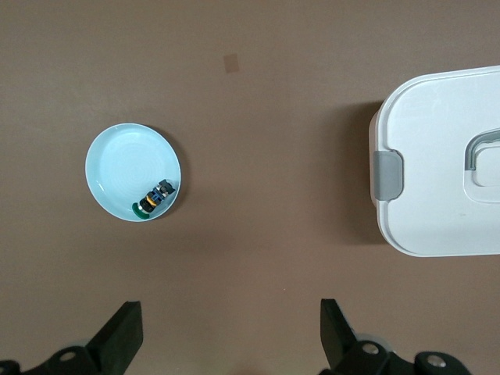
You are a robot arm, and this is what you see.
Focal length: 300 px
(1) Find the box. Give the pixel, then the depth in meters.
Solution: (445, 165), 0.379 m
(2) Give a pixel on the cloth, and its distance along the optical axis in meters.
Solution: Not in the image
